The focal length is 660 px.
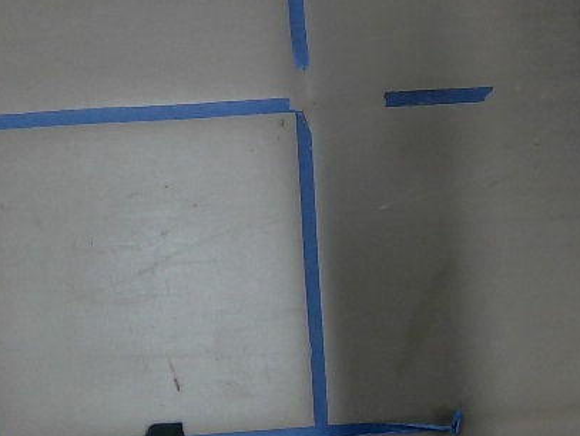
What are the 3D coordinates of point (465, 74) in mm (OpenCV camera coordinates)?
(119, -98, 437)

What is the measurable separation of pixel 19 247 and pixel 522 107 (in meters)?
0.361

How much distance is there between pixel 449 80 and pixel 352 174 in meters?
0.092

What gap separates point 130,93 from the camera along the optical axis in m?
0.449

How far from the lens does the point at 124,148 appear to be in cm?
45.6

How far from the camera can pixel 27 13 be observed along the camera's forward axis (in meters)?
0.441

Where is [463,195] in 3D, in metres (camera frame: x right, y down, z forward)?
(0.122, -0.015, 0.454)

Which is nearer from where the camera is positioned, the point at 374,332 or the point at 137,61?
the point at 137,61

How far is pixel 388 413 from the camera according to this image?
48.9cm

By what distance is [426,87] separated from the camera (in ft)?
1.444

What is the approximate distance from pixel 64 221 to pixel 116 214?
0.116 ft

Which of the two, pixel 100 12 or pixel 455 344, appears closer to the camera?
pixel 100 12

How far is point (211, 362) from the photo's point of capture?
48.6cm

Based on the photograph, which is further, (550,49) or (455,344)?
(455,344)

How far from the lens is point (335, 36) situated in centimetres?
43.6

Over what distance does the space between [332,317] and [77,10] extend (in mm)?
271

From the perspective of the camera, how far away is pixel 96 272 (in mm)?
475

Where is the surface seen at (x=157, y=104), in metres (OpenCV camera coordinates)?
(-0.089, -0.077, 0.450)

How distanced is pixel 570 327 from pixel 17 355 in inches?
15.67

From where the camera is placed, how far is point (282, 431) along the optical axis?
1.621 ft

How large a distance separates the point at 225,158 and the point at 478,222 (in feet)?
0.597
